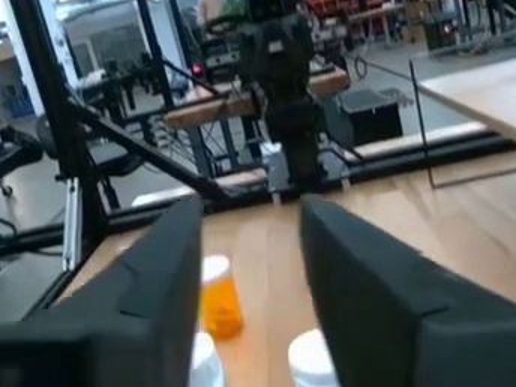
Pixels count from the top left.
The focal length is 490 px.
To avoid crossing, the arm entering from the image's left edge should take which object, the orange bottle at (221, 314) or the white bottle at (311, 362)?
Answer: the orange bottle
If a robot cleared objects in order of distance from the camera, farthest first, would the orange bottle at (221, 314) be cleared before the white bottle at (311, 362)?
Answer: yes
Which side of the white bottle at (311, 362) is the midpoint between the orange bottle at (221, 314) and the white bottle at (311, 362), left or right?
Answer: left
